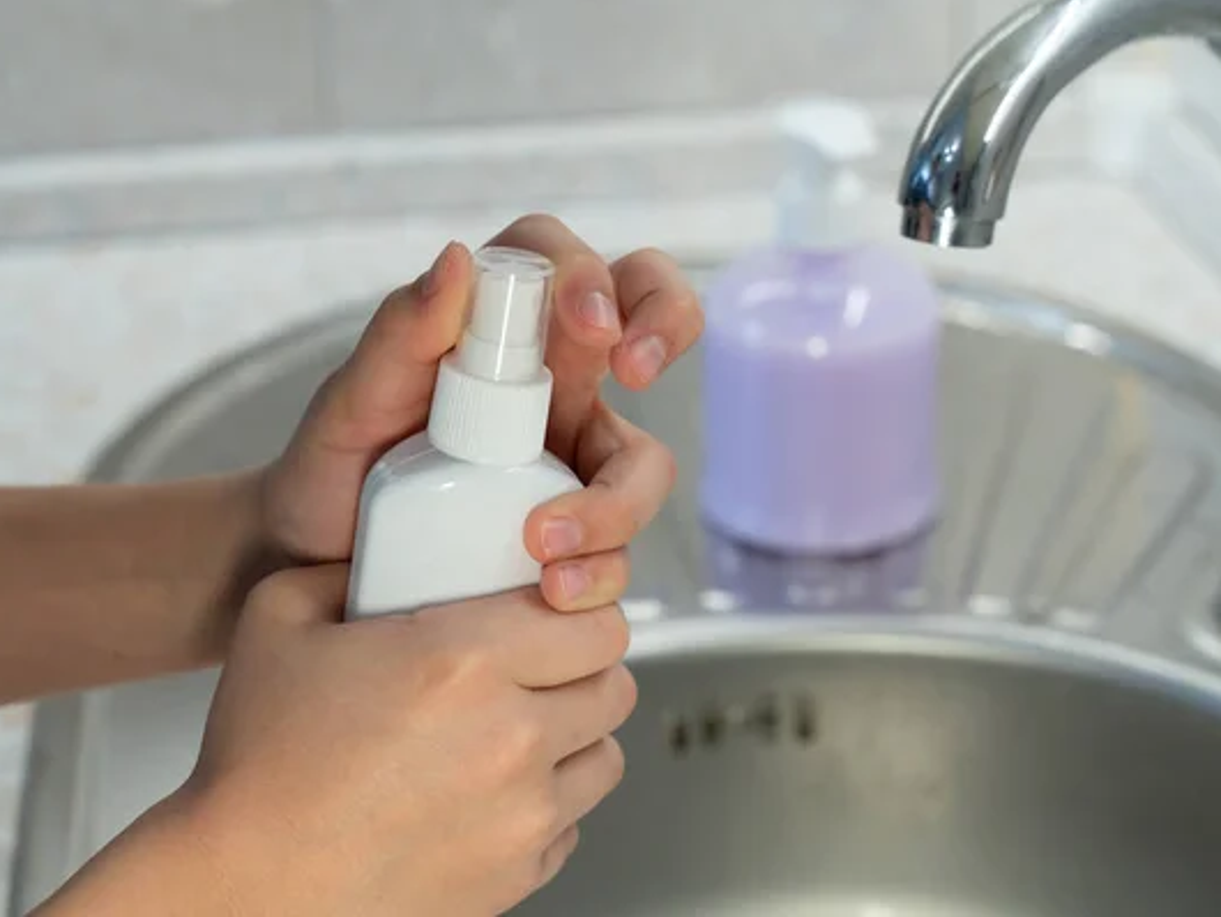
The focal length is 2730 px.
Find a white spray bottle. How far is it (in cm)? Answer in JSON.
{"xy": [468, 457], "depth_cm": 64.2}
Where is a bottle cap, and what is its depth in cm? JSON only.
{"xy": [498, 365], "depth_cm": 63.7}
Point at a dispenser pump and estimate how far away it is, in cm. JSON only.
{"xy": [818, 367], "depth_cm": 88.9}
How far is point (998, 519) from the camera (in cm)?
94.1
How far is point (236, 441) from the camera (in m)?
0.98
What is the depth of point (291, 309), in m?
1.07
